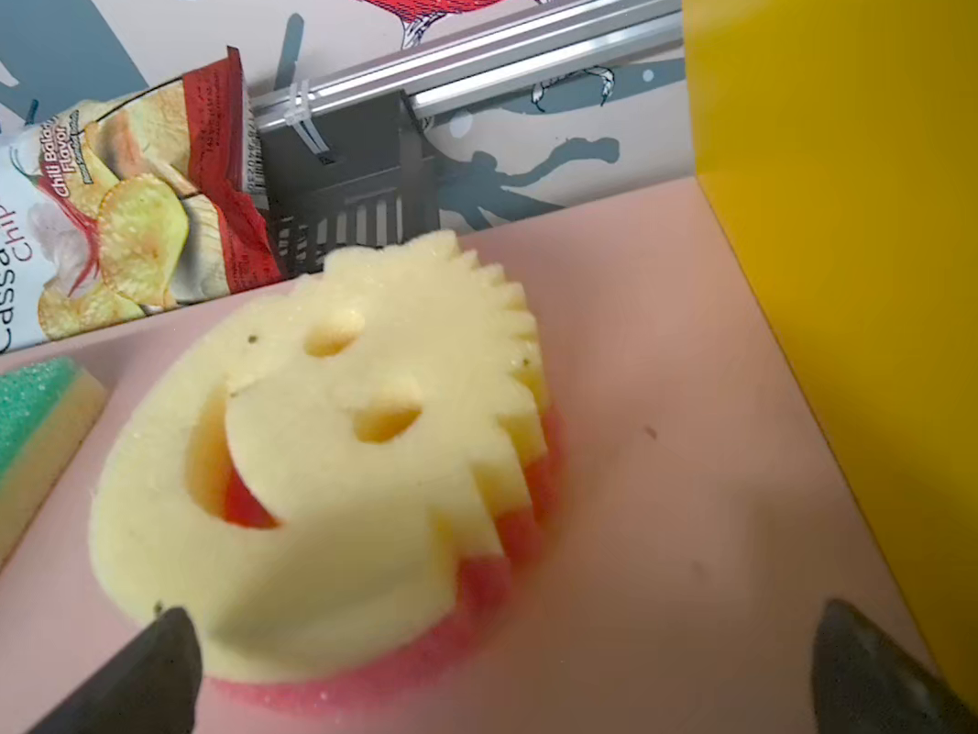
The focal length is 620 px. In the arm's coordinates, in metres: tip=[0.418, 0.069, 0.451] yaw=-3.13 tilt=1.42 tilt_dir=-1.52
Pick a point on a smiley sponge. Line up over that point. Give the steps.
Smiley sponge: pixel (335, 464)
Going straight down, the gripper lands at: (549, 730)
Offset right in the image ≈ -0.037 m
Offset up in the image ≈ 0.038 m
Image right, in the arm's axes = (cos(yaw), sin(yaw)) = (cos(-3.13), sin(-3.13)) = (-1.000, -0.012)
Image up, in the arm's axes = (-sin(yaw), cos(yaw)) = (0.012, -1.000)
Move = offset right × image right + offset up × image up = -0.037 × (-1.000, -0.012) + 0.038 × (0.012, -1.000) = (0.037, -0.038) m
New position = tip + move = (0.418, 0.069) + (0.037, -0.038) = (0.455, 0.031) m
Length of the move = √(0.037² + (-0.038)²) = 0.053 m
Lined up to begin with (within 0.02 m)? 0.053 ≥ 0.02, so no
